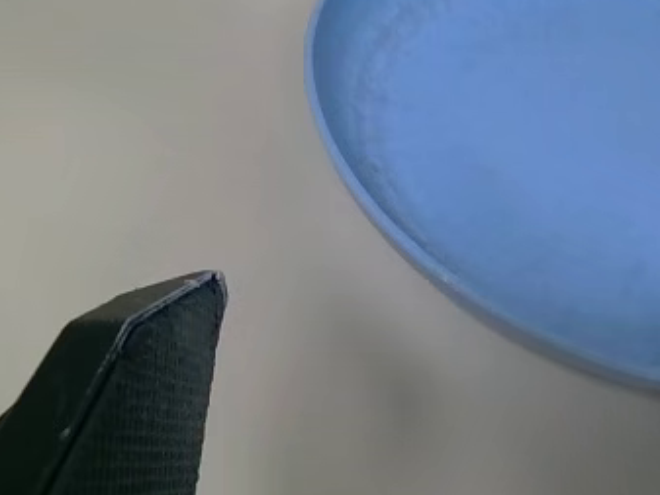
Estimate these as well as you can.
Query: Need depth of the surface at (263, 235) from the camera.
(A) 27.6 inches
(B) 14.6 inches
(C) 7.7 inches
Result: C
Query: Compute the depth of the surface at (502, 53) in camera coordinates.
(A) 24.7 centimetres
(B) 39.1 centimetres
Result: A
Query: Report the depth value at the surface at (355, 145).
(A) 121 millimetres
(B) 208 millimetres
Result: B
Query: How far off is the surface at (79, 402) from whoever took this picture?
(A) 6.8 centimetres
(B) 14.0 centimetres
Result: A
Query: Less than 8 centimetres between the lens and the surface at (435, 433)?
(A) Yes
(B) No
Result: B
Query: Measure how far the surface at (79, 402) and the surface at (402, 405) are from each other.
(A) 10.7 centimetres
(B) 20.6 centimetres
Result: A
